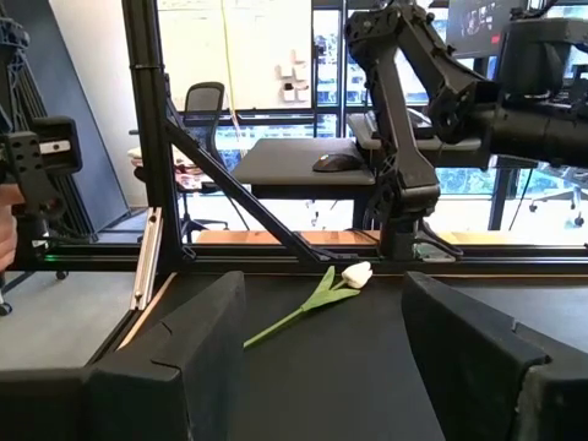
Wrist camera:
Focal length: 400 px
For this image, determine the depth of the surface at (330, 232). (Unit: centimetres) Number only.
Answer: 77.4
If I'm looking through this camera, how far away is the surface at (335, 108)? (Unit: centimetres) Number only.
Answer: 315.3
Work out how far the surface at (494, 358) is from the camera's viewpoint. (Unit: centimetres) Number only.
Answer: 6.6
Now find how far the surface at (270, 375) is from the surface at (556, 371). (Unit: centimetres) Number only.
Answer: 37.9
